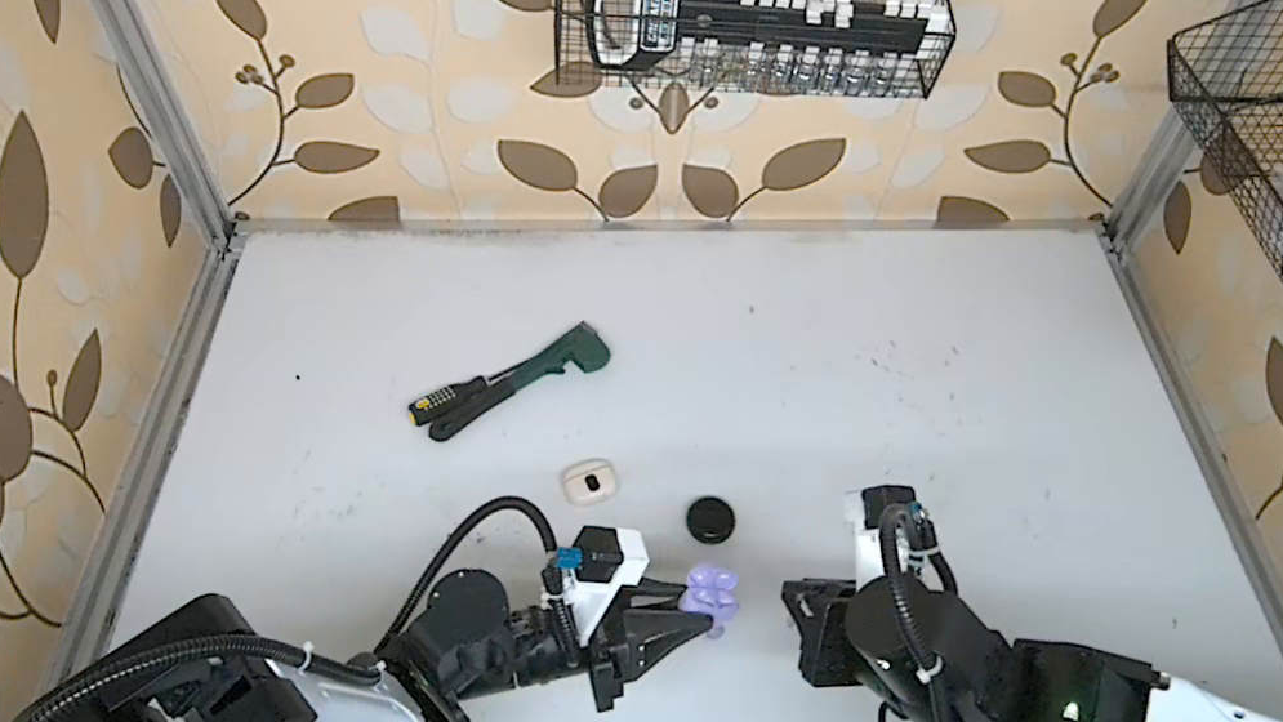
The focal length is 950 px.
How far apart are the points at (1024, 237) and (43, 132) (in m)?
1.114
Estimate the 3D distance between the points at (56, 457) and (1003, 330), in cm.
103.5
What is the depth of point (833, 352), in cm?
109.7
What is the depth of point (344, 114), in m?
1.132
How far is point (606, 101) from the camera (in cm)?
112.5
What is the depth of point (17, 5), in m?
0.889
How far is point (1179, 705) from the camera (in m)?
0.525
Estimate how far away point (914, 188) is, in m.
1.214
